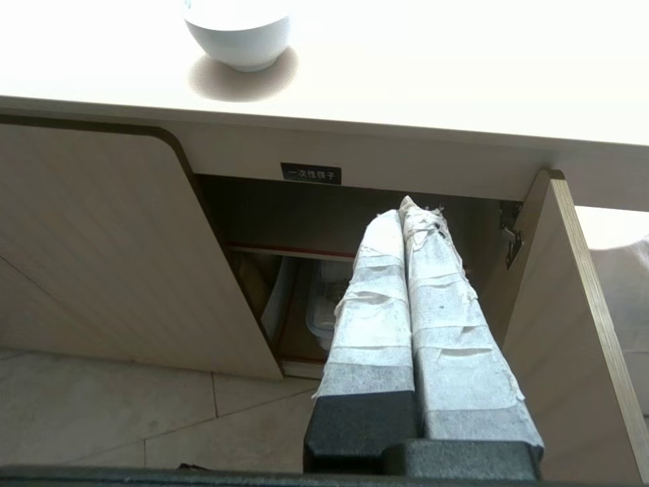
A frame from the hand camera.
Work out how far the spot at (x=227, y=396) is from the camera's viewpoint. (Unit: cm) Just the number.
120.2
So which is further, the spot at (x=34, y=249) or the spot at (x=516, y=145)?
spot at (x=34, y=249)
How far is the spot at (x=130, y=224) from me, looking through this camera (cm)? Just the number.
62.4
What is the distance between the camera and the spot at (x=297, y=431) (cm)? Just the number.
113.5
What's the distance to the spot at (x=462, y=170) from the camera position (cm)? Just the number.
46.0
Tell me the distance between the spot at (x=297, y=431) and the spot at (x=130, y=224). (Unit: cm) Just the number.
74.7
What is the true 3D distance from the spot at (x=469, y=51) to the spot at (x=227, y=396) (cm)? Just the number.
104.3
